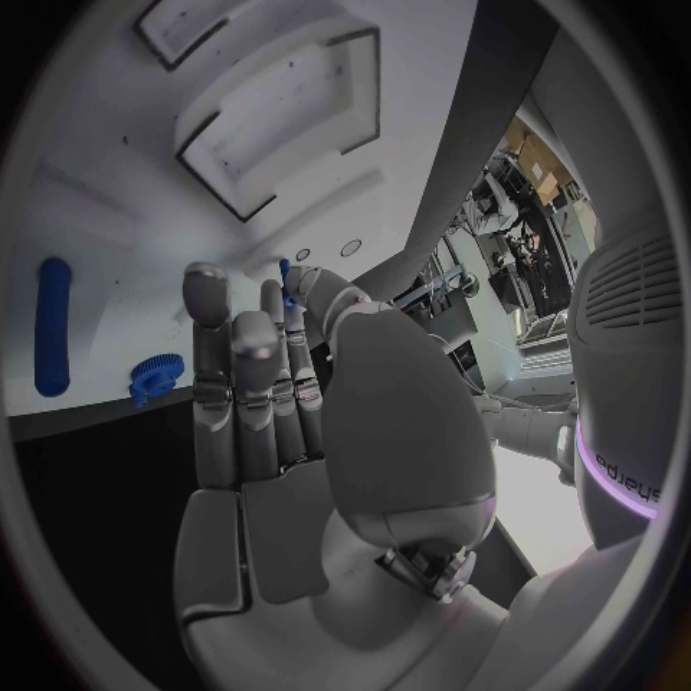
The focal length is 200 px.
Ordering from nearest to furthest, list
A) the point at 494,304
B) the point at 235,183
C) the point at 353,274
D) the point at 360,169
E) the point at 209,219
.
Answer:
the point at 235,183 → the point at 209,219 → the point at 360,169 → the point at 353,274 → the point at 494,304

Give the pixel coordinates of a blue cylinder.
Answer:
[52, 326]

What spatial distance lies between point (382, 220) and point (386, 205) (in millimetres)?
20

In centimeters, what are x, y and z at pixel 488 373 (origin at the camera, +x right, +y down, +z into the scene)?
(266.4, 40.8, 289.7)

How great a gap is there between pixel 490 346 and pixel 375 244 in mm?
3709

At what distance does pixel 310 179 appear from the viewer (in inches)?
3.52

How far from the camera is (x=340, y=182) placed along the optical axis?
0.10 meters

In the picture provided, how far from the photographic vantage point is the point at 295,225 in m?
0.11

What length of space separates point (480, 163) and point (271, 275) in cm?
23.5

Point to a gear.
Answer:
[150, 377]

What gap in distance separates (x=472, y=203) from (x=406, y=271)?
100.19 inches

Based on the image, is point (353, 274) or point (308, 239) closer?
point (308, 239)

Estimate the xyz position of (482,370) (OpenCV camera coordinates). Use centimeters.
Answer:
(252.0, 36.1, 289.9)

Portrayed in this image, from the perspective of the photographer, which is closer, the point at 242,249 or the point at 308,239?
the point at 242,249

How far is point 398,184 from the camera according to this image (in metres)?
0.13

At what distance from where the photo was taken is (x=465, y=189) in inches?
7.19

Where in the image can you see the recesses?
[281, 121]

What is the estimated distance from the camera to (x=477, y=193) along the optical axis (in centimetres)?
189.2

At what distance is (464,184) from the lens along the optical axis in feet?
0.57

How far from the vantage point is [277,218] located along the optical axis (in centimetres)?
10.3
